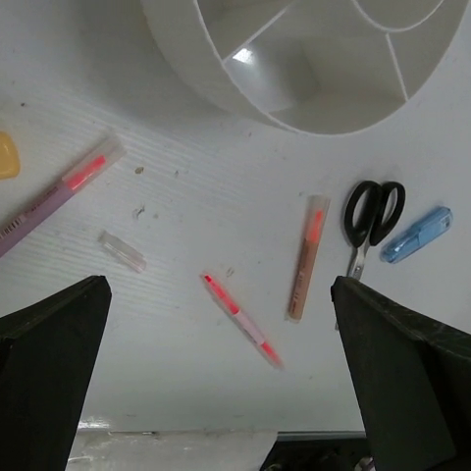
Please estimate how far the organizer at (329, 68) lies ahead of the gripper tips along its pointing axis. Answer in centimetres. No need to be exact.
roughly 12 cm
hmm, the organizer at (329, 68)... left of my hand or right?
right
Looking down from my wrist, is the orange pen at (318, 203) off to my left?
nope
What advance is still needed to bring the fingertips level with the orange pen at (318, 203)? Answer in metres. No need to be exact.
roughly 0.14 m
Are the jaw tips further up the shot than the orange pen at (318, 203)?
nope
